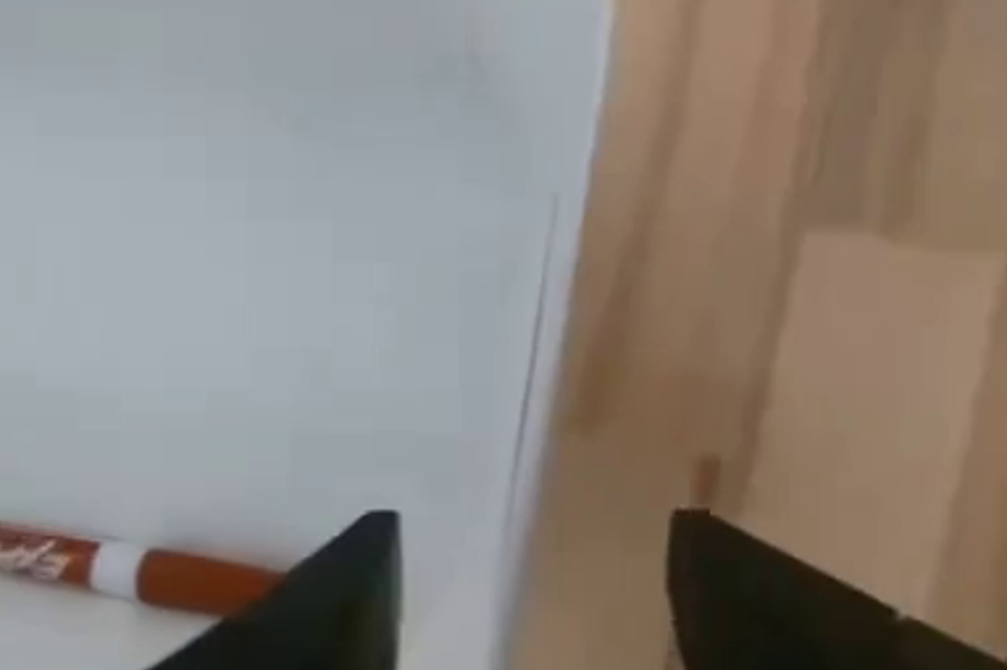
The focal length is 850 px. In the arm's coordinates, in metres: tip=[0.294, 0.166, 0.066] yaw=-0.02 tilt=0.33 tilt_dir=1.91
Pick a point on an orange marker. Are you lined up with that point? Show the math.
Orange marker: at (38, 558)
Where the gripper would land: (555, 485)
Gap right in the picture ≈ -0.113 m
Gap up in the picture ≈ -0.017 m
Picture right, in the arm's axes = (cos(yaw), sin(yaw)) = (cos(-0.02), sin(-0.02)) = (1.000, -0.020)
Picture up, in the arm's axes = (-sin(yaw), cos(yaw)) = (0.020, 1.000)
Move = gap right × picture right + gap up × picture up = -0.113 × (1.000, -0.020) + (-0.017) × (0.020, 1.000) = (-0.113, -0.015) m
New position = tip + move = (0.294, 0.166) + (-0.113, -0.015) = (0.181, 0.151) m
Distance to move = √((-0.113)² + (-0.015)²) = 0.114 m
Lined up (within 0.02 m)? 0.114 ≥ 0.02, so no
